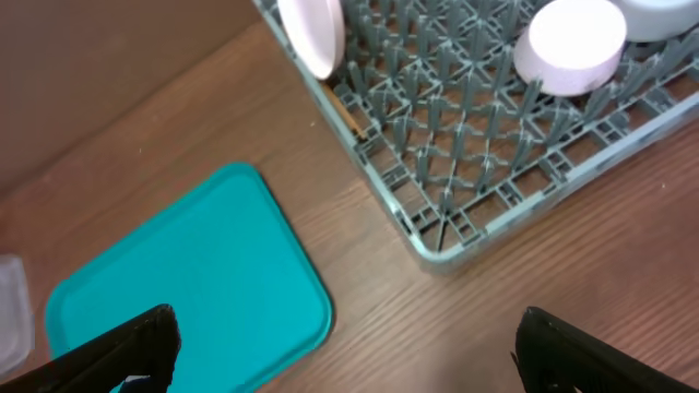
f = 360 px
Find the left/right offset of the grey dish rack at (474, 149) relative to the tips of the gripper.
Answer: It comes to 170mm right.
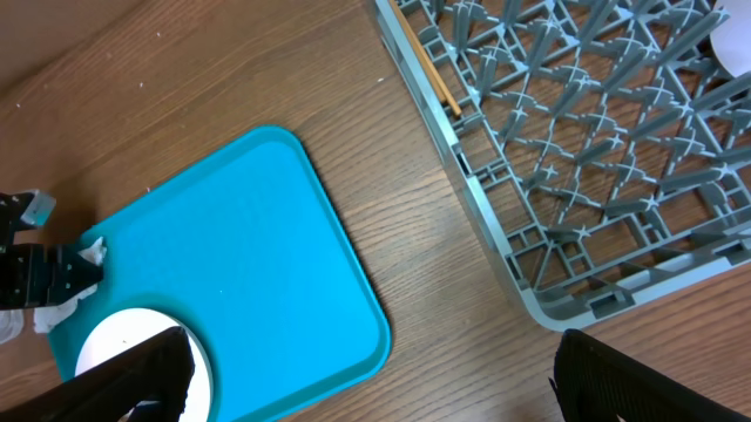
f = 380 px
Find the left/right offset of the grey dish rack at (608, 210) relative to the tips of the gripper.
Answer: It comes to 220mm right.
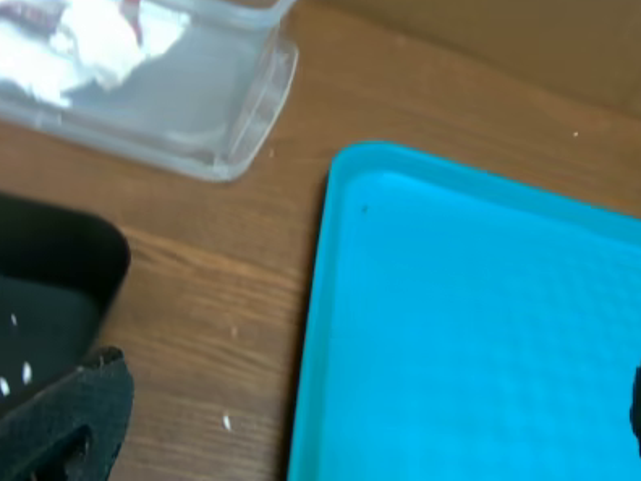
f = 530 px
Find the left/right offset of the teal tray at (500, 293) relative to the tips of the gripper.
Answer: It comes to 69mm right.
